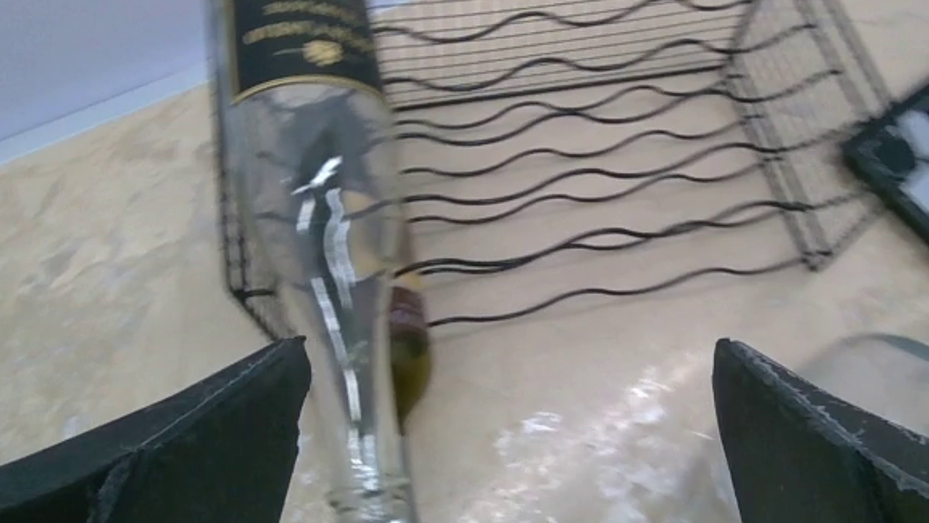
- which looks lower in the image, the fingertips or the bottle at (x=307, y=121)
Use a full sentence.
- In the image, the fingertips appear lower than the bottle at (x=307, y=121).
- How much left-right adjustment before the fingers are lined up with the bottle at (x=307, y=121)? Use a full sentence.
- Relative to the jaws, the side-to-side position of the bottle at (x=307, y=121) is 10.0 cm left.
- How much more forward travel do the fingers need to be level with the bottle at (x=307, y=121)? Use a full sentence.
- Only counting the approach direction, the bottle at (x=307, y=121) is forward of the fingertip plane by 16.9 cm.
